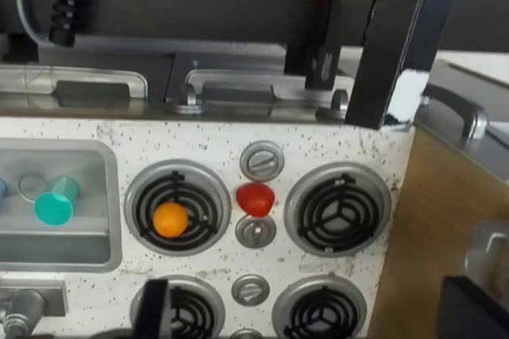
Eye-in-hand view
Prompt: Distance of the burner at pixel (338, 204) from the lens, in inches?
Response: 24.4in

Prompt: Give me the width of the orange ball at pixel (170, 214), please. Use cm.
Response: 4.2cm

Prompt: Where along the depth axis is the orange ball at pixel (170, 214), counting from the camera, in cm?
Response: 59.8cm

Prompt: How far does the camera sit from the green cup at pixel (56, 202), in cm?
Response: 63.2cm

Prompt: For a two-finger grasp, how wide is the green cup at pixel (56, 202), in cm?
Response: 4.2cm

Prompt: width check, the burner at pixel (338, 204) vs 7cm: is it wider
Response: Yes

